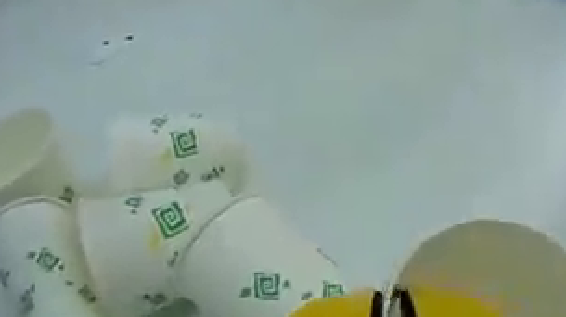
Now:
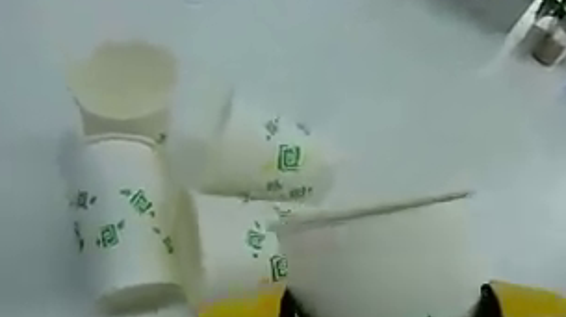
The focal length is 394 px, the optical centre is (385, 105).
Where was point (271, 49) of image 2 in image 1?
[181, 69]
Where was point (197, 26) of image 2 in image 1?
[107, 82]
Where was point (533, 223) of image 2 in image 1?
[524, 122]
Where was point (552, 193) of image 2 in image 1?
[535, 84]
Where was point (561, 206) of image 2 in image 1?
[551, 93]
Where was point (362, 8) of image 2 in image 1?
out of view
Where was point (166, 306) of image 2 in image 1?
out of view
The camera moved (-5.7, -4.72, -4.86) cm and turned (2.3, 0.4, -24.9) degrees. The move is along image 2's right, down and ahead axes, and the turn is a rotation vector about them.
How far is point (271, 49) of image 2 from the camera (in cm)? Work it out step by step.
Same point in image 1: (181, 69)
Lens distortion: too large to triangulate
Estimated depth ≈ 42.3 cm
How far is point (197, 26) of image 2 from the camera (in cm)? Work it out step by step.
Same point in image 1: (107, 82)
Lens distortion: too large to triangulate
Estimated depth ≈ 39.6 cm
